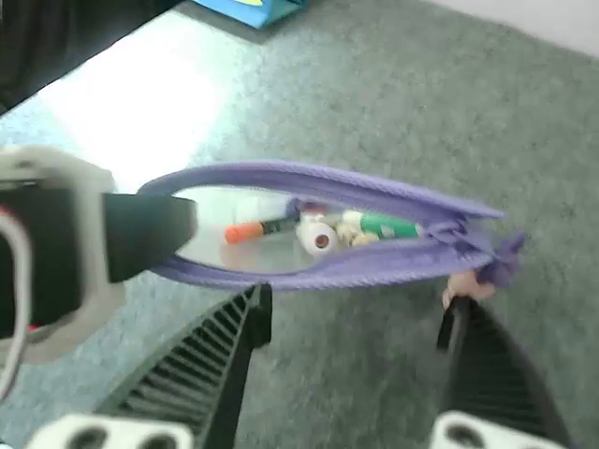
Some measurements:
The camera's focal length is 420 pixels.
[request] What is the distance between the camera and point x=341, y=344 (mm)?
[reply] 290 mm
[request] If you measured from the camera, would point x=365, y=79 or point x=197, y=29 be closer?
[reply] point x=365, y=79
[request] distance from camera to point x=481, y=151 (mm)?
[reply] 358 mm
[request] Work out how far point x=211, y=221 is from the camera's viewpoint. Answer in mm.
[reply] 368 mm
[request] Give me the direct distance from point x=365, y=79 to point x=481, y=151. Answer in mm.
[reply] 145 mm
